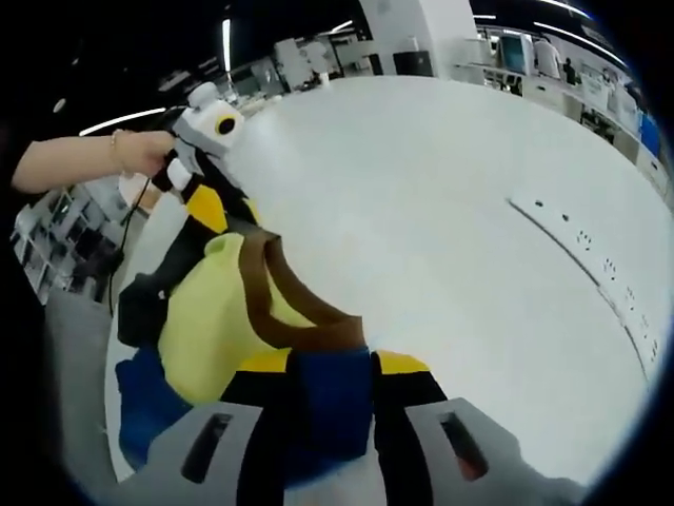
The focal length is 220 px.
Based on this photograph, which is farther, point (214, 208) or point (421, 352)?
point (214, 208)

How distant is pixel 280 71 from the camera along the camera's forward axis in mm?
4187

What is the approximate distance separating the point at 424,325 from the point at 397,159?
0.209 metres

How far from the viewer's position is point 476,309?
0.390 ft

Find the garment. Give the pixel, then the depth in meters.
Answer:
(226, 316), 0.121 meters

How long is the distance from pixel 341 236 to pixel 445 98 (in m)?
0.509

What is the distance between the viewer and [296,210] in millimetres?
244

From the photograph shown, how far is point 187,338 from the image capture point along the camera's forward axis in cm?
10.3

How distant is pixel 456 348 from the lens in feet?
0.357

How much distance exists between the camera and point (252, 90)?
4.413 m

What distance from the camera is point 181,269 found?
7.49 inches

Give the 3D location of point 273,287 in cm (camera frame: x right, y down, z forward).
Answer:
(-4.5, 2.5, 16.3)

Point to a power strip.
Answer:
[590, 269]

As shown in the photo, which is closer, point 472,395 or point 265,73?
point 472,395

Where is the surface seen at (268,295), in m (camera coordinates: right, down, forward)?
(-0.047, 0.030, 0.153)

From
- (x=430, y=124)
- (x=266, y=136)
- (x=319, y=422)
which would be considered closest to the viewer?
(x=319, y=422)

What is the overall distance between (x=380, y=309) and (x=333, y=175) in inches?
7.53

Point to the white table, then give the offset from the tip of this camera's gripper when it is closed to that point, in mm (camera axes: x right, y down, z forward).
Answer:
[454,190], offset (109, -119, 65)

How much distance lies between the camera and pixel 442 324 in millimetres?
122

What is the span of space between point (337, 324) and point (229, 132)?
0.782 ft
